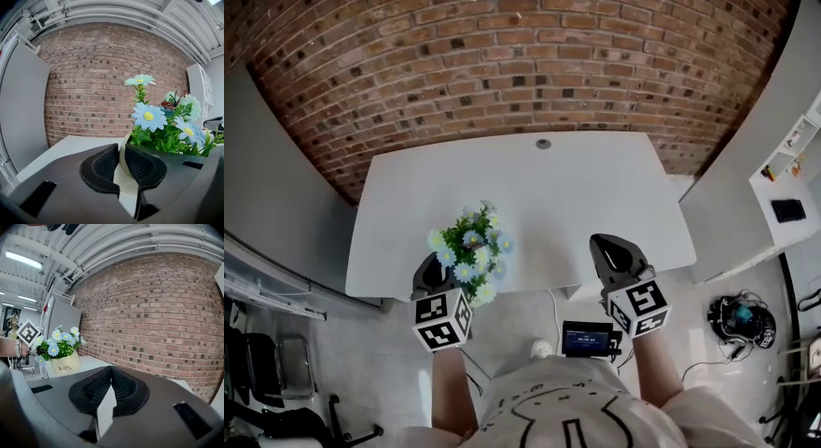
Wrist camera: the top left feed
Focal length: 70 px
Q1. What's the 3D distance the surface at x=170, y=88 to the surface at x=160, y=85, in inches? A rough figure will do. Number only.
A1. 8

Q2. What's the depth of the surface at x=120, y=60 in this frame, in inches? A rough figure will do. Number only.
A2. 25

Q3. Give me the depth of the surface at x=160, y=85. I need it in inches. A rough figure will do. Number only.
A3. 27

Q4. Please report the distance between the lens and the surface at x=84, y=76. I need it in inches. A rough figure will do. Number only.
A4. 25

